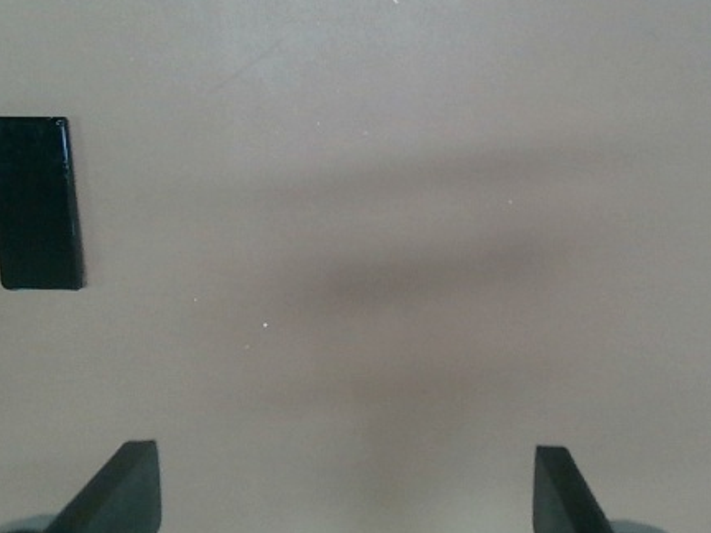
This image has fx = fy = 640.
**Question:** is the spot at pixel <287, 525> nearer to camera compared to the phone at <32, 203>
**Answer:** no

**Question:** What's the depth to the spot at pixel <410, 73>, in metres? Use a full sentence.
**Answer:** The camera is separated from the spot at pixel <410, 73> by 0.541 m.

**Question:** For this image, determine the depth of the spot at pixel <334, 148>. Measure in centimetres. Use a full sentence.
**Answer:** The spot at pixel <334, 148> lies at roughly 56.3 cm from the camera.

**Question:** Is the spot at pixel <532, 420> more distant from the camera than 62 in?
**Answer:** no

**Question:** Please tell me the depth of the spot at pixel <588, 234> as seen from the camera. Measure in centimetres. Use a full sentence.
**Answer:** Relative to the camera, the spot at pixel <588, 234> sits at a depth of 57.8 cm.

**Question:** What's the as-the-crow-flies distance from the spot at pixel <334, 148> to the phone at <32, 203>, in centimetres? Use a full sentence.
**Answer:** The distance from the spot at pixel <334, 148> to the phone at <32, 203> is 27.6 cm.

